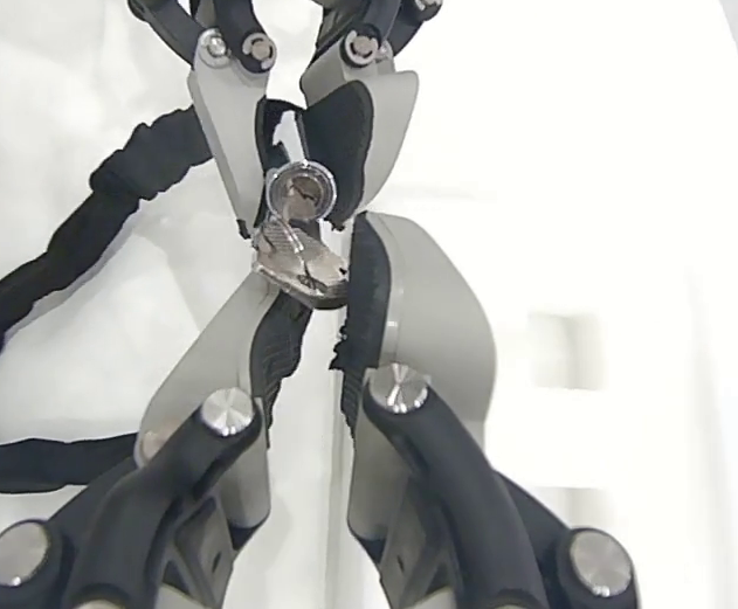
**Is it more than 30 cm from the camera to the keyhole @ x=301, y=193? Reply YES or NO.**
NO

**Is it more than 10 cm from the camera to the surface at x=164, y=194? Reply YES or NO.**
YES

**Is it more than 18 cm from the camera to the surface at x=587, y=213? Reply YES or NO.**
YES

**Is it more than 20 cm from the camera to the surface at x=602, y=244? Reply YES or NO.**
YES

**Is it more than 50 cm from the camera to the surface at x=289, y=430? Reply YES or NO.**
NO

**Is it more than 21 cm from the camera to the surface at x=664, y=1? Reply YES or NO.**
YES

